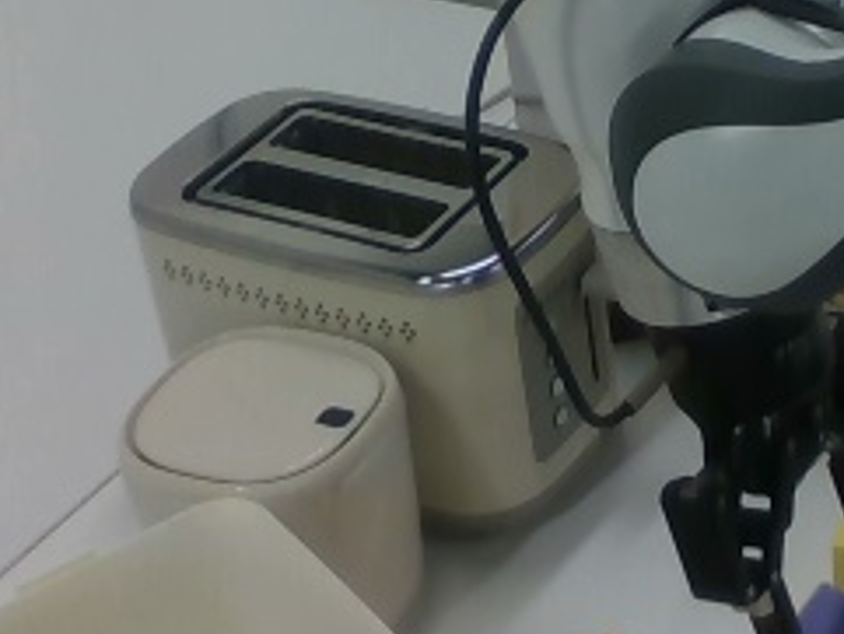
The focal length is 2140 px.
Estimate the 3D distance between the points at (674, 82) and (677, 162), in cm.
2.7
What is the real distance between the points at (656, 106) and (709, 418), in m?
0.219
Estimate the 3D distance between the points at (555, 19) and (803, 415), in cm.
22.9
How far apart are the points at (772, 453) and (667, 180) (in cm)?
23.9
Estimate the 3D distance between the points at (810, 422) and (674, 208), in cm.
24.8
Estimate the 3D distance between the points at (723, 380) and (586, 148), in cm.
11.7
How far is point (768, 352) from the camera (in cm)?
87.0
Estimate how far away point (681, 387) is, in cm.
89.0
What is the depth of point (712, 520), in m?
0.875
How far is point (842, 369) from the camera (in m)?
0.964
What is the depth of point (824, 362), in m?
0.891
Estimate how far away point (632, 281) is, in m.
0.858
